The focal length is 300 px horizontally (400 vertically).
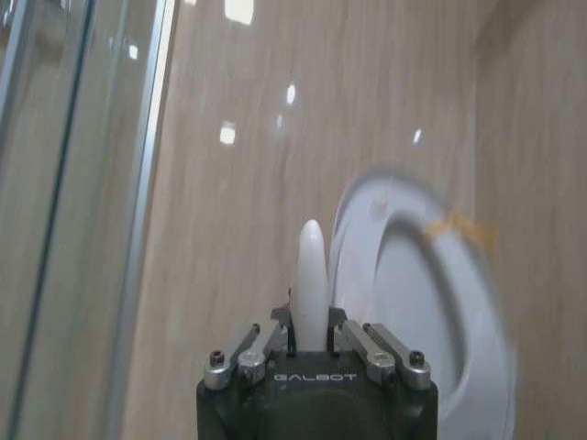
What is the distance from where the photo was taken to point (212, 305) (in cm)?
75.9

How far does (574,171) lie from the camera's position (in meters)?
0.778

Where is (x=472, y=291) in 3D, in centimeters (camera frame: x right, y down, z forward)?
(38.6, 11.1, 64.3)

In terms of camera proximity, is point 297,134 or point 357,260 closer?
point 357,260

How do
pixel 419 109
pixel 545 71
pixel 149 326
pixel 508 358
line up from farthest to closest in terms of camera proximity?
pixel 419 109 > pixel 545 71 > pixel 149 326 > pixel 508 358

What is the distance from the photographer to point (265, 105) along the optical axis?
3.037ft

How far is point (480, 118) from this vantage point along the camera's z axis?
109.9cm

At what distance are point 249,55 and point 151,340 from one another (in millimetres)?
672

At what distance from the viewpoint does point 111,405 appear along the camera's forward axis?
0.586 metres

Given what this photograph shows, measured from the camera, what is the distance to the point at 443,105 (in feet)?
3.657

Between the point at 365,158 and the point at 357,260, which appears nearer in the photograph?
the point at 357,260

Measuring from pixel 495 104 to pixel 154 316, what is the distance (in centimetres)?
119.3

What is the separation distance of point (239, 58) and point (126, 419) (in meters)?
0.780

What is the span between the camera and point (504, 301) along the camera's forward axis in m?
0.916

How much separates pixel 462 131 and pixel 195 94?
3.151ft

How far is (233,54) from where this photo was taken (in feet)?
3.001

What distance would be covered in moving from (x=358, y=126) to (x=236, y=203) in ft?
1.508

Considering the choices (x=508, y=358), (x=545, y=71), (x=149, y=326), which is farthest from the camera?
(x=545, y=71)

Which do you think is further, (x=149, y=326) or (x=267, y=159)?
(x=267, y=159)

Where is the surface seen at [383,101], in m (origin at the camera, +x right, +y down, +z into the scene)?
(0.312, -0.324, 1.047)

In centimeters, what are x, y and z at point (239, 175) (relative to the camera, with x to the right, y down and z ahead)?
(-16.1, -10.4, 86.1)

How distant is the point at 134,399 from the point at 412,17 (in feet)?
4.127

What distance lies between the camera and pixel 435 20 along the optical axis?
1.108 metres
